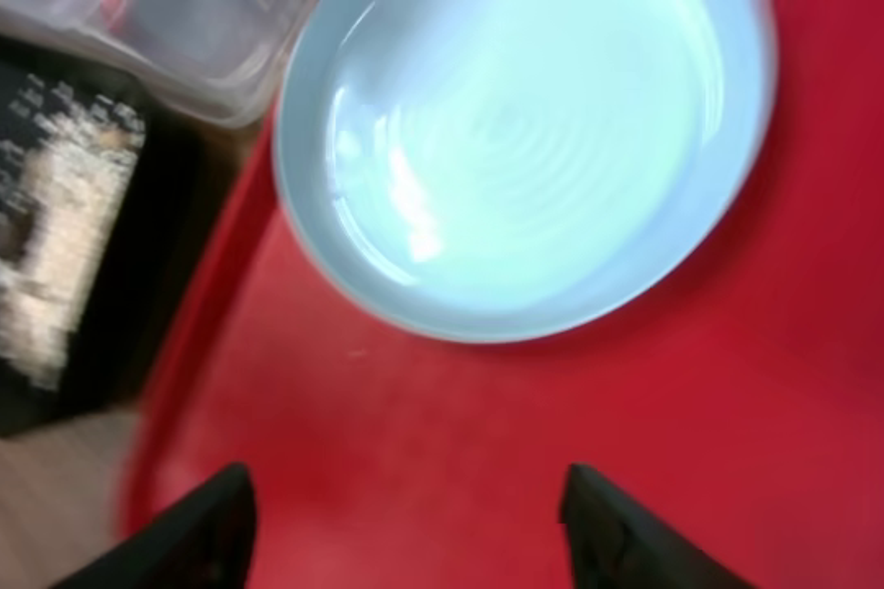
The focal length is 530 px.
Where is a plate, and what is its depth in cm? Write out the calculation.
Position in the image: (518, 138)
Edge pixels: (275, 171), (747, 171)
Apparent size = 747 - 275 = 472 px
Actual size ≈ 17.7 cm
Depth = focal length · actual size / apparent size = 530 · 17.7 / 472 = 19.9 cm
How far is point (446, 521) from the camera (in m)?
0.21
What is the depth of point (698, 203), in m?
0.17
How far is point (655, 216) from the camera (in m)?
0.18
